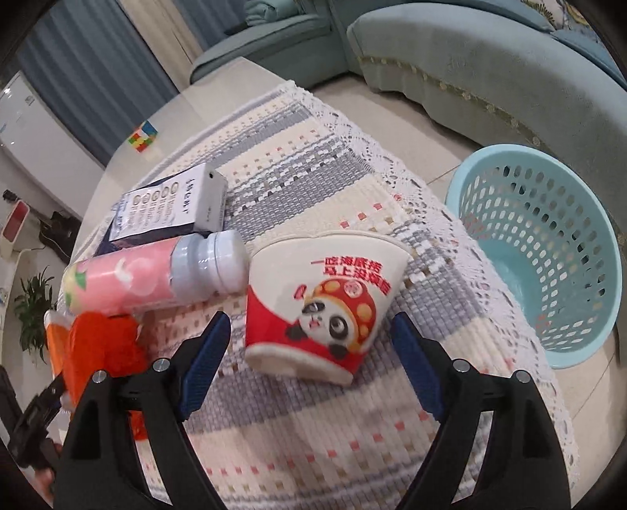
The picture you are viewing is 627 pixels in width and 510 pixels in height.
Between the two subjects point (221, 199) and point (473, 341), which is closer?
point (473, 341)

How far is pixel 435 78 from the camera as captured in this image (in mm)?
522

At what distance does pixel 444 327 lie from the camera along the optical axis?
0.364 ft

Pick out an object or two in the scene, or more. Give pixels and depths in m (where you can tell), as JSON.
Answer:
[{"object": "sofa", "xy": [490, 71]}, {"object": "light blue mesh basket", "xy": [549, 251]}, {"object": "orange bag", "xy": [98, 349]}, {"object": "white box", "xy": [173, 204], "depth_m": 0.175}, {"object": "pink bottle", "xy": [157, 279], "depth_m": 0.124}]

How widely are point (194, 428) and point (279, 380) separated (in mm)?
83

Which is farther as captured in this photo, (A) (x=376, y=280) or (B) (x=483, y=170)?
(B) (x=483, y=170)

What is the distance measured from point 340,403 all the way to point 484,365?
0.08 m

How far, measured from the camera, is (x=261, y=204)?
0.20 m

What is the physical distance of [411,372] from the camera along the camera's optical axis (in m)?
0.08

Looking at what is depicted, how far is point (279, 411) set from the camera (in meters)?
0.12

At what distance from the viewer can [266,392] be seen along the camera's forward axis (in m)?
0.12

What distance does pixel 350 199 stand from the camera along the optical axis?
16.9cm

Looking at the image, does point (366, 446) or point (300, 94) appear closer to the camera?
point (366, 446)

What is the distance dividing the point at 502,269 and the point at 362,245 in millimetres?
407

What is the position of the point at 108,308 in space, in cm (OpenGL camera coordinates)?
(-14.7, -3.8, -12.4)

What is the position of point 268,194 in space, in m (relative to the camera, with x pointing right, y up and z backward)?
(-0.038, 0.051, -0.200)

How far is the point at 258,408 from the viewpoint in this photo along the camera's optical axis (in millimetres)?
122

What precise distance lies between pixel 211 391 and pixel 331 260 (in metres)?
0.12
